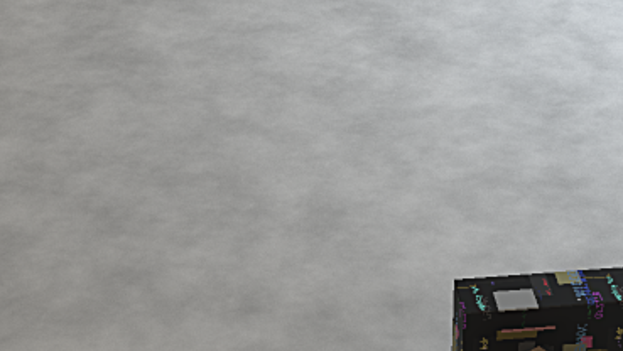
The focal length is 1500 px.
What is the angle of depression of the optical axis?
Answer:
about 32°
